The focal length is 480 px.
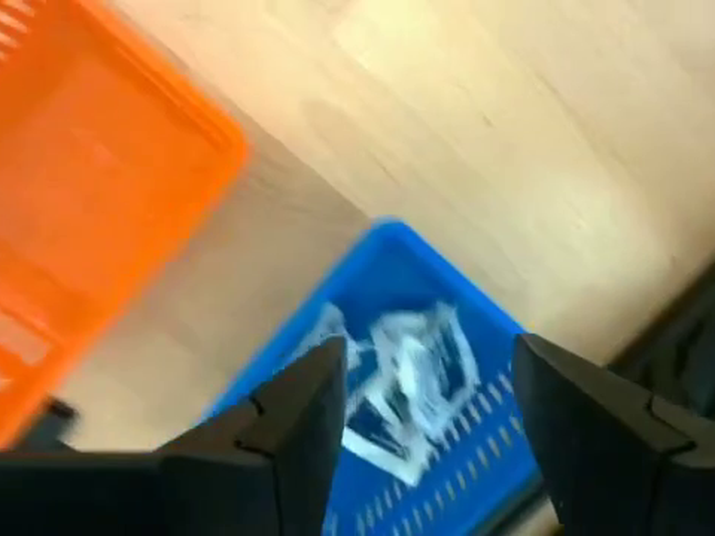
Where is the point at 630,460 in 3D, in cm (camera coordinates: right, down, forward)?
(3.6, 2.6, 6.2)

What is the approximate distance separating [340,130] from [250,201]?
51 millimetres

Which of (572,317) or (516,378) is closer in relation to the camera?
(516,378)

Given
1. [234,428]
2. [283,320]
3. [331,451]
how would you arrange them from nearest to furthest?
[234,428]
[331,451]
[283,320]

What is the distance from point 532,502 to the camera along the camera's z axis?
23.9cm

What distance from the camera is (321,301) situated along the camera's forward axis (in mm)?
215

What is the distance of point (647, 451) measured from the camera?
0.06 metres

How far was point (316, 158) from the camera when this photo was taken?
0.21 meters

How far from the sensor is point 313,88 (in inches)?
8.19

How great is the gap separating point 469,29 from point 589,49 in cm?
5.3

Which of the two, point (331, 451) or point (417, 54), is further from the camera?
point (417, 54)

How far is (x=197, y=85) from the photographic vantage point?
20.5 cm

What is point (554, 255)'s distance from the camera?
8.95 inches

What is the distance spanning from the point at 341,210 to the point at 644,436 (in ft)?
0.57

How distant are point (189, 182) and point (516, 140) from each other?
145 millimetres

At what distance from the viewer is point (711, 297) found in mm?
220

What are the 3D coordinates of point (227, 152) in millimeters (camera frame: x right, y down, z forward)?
(-54, -48, 205)

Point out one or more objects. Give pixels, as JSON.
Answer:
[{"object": "blue tray", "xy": [423, 283]}]
